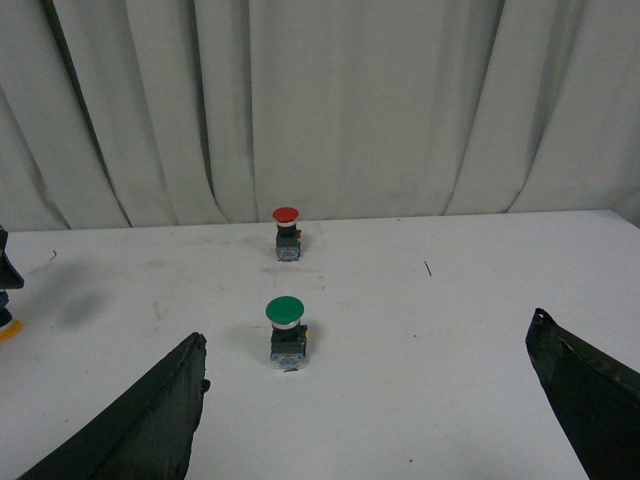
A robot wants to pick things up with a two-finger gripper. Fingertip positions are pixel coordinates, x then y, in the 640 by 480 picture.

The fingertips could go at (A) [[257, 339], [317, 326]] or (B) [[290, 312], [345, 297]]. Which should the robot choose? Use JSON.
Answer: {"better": "A", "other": "finger_hits_object"}

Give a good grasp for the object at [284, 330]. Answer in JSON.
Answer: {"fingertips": [[257, 333], [316, 327]]}

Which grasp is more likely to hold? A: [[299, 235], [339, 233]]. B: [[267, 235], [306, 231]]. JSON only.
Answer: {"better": "B", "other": "finger_hits_object"}

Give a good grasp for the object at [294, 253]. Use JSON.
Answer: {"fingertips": [[266, 232], [306, 231]]}

